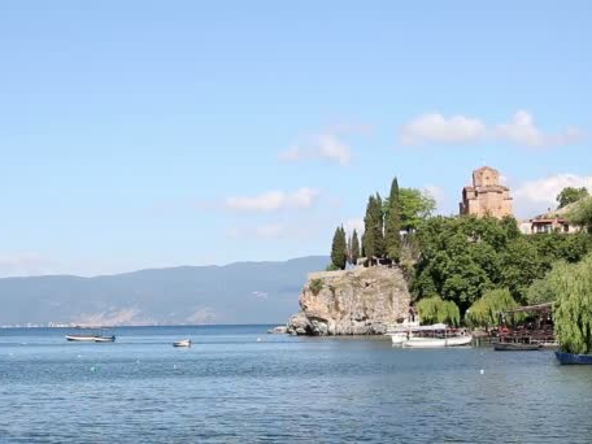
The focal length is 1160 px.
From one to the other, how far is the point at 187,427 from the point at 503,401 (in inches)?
613

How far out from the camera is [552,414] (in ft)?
154

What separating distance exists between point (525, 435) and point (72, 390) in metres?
35.7

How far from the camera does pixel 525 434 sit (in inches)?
1626

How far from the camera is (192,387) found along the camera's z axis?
229 ft

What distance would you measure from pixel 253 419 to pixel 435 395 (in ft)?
43.4

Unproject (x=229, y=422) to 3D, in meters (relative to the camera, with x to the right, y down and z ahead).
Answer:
(-2.78, 8.34, 48.04)

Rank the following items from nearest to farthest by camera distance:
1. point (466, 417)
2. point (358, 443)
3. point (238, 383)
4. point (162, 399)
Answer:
point (358, 443)
point (466, 417)
point (162, 399)
point (238, 383)

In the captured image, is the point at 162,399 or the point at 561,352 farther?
the point at 561,352

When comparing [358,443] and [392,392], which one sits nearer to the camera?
[358,443]

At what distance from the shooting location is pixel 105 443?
1649 inches

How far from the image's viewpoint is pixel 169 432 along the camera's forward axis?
44824 mm

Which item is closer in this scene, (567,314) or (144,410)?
(144,410)

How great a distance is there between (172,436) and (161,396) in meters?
19.5

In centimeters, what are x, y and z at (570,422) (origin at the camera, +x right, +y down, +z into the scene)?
(1049, 767, 4413)

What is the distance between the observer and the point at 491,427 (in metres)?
43.5

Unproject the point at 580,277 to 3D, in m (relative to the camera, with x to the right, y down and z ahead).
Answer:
(18.45, 3.57, 74.77)

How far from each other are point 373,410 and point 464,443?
12344mm

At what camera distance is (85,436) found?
1731 inches

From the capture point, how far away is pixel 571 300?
73.8 m

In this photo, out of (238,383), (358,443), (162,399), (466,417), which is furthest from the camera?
(238,383)

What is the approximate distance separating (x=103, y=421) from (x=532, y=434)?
18827 millimetres

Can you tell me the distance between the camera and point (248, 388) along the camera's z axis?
67381mm
